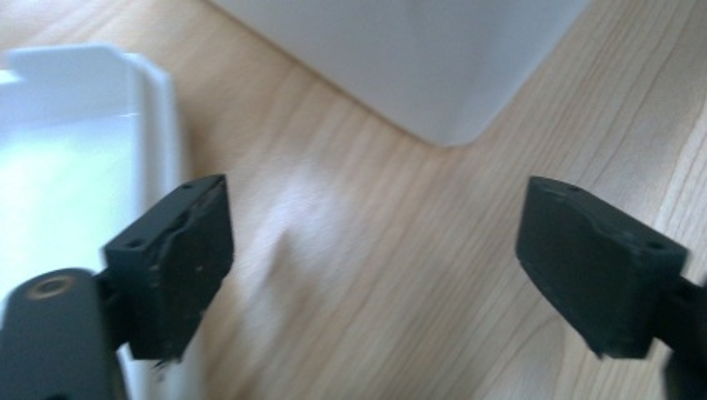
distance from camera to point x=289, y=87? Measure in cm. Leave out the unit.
14.5
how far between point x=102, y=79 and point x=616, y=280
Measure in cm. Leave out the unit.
17.4
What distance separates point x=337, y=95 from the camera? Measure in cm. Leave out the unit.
14.3
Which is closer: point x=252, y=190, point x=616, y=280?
point x=616, y=280
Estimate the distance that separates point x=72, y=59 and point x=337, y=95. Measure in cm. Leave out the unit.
9.8
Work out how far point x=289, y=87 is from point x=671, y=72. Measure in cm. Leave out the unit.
15.0
